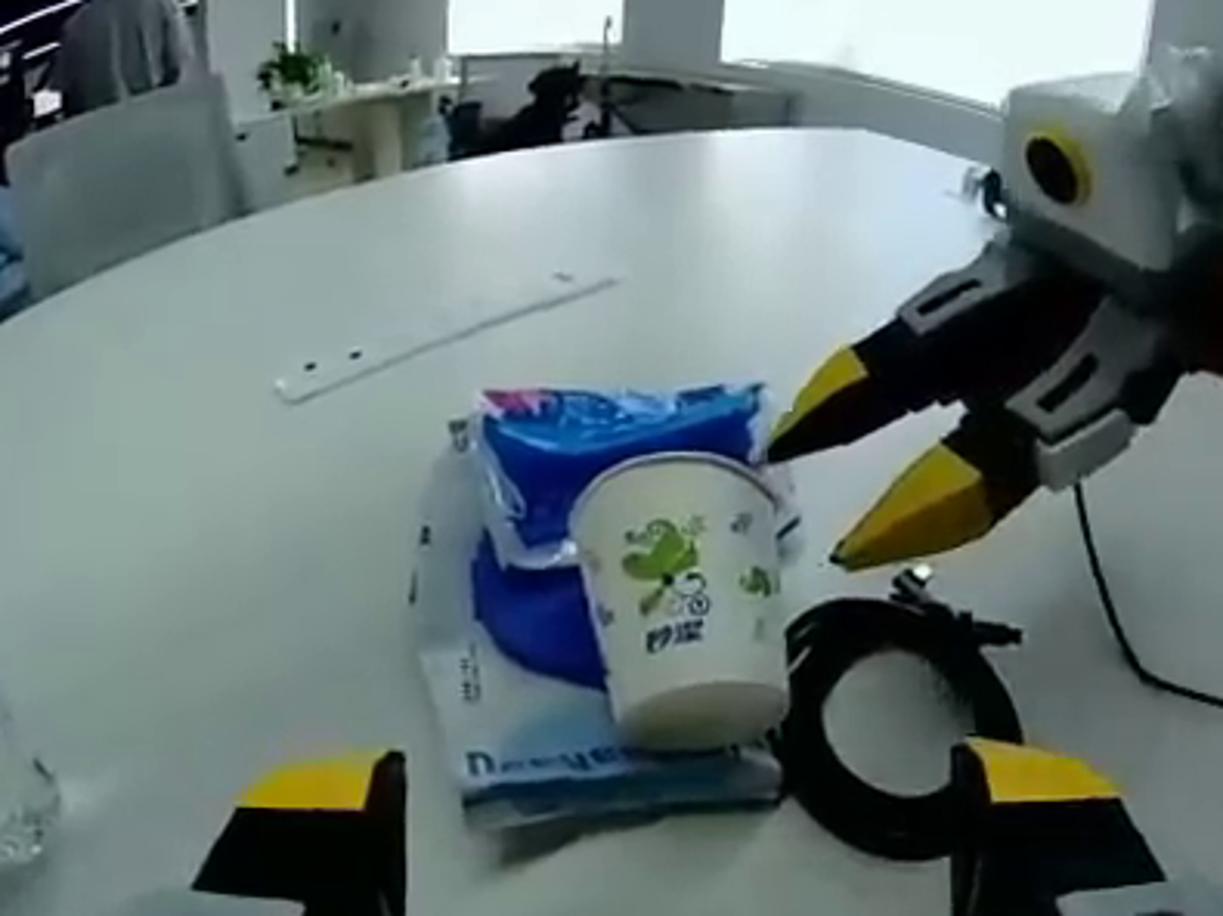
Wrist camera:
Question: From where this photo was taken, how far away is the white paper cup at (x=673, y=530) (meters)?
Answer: Estimated at 0.199 m.

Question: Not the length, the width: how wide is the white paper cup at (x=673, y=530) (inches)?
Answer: That'd be about 2.2 in.

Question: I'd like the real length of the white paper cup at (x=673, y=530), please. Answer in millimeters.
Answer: I'd say 94 mm.

